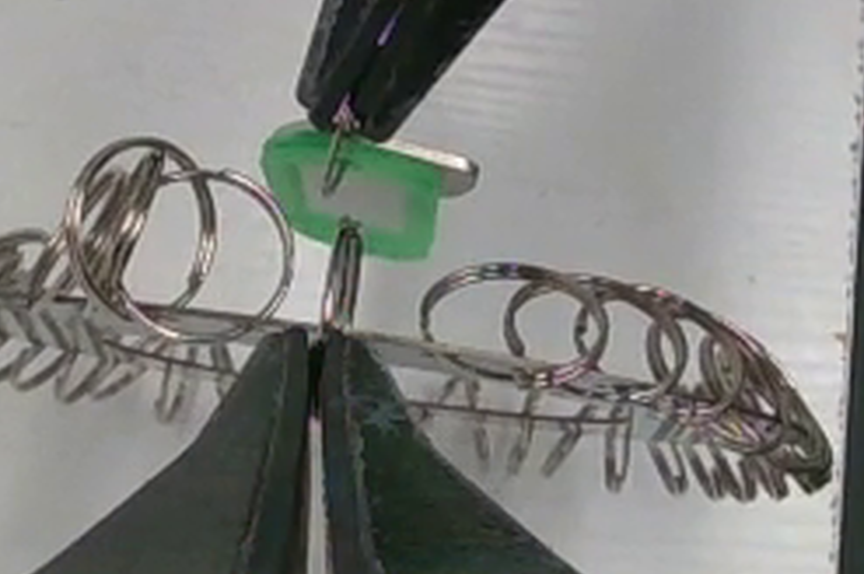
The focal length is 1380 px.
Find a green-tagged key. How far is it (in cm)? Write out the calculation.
Pixel: (386, 187)
Opposite edges: (269, 176), (433, 209)
Size in the image = sqrt((433 - 269)**2 + (209 - 176)**2) = 167 px
True size ~ 1.9 cm
Depth = focal length * true size / size in the image = 1380 * 1.9 / 167 = 15.7 cm
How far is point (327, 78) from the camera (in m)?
0.14
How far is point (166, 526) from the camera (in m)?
0.09
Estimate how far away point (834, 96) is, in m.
0.32
